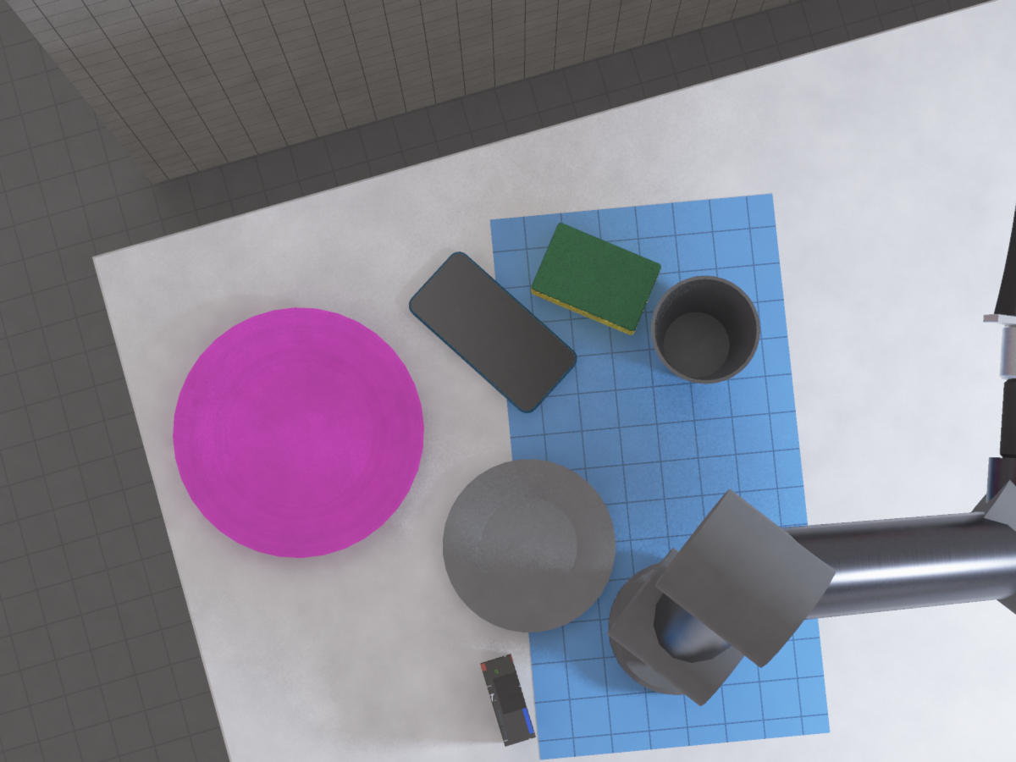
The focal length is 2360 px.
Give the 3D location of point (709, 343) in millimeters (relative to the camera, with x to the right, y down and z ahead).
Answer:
(176, -33, 2054)

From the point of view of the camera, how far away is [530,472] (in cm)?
203.4

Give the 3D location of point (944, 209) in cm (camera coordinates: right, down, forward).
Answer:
(38.4, -15.1, 207.1)

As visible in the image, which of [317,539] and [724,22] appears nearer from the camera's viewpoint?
[317,539]

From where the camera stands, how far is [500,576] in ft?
6.670

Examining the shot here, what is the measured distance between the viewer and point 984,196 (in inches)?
81.58

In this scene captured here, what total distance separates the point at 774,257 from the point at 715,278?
0.417 feet

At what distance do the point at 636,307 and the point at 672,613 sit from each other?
357 millimetres

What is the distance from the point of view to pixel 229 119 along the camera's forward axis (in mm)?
2699

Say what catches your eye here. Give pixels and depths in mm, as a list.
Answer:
- cup (705, 329): 2056 mm
- box (508, 699): 1945 mm

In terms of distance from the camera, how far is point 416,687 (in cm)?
202.7

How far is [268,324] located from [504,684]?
375 mm

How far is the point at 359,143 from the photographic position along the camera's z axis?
114.32 inches

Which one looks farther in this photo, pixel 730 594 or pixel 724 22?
pixel 724 22

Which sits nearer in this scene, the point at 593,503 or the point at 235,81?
the point at 593,503

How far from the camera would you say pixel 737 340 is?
202.5cm

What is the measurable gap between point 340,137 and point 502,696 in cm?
112.9

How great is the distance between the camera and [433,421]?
205.3 cm
